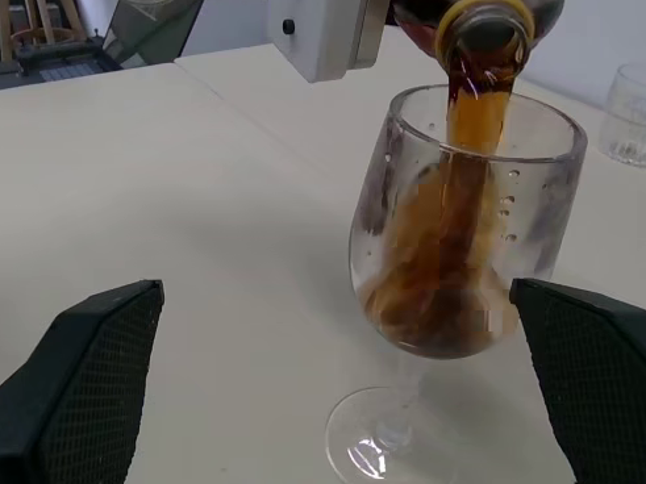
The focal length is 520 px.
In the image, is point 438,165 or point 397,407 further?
point 397,407

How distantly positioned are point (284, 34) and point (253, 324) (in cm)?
18.0

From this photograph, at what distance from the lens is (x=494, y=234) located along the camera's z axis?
6.53 inches

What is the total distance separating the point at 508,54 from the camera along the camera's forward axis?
0.542 feet

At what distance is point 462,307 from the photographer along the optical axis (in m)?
0.180

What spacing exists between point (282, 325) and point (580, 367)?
0.796 ft

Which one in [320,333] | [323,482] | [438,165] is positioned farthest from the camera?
[320,333]

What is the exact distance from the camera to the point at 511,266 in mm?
173

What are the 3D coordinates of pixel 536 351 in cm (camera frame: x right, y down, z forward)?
(4.0, 2.1, 9.9)

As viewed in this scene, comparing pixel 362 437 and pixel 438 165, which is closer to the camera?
pixel 438 165

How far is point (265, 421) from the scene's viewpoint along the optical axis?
0.262 meters

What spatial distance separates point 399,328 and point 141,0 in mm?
186

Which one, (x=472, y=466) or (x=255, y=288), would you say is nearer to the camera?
(x=472, y=466)

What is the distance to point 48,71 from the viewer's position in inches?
40.43

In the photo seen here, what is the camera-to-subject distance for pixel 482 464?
0.253 metres

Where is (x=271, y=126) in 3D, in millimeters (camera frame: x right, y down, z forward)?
(-53, -119, 542)

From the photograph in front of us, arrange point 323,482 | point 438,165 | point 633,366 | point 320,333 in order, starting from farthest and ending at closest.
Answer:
point 320,333, point 323,482, point 438,165, point 633,366

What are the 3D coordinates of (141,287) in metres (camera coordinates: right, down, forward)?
(-0.034, 0.009, 0.094)

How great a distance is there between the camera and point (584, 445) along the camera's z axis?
8.3cm

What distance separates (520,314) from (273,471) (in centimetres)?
17.7

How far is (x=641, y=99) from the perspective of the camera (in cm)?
51.1

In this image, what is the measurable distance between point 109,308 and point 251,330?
0.238 meters
